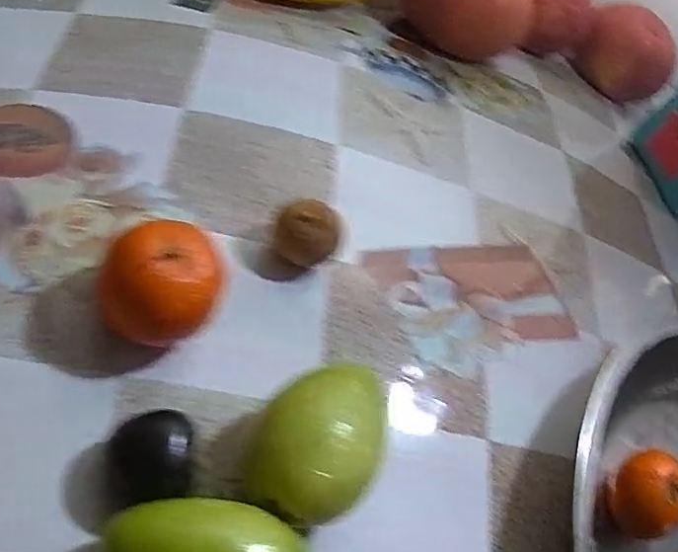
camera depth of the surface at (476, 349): 23.5 cm
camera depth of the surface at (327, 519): 15.5 cm
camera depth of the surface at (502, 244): 27.2 cm
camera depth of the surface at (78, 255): 19.8 cm
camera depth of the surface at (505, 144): 31.5 cm
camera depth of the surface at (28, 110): 22.5 cm
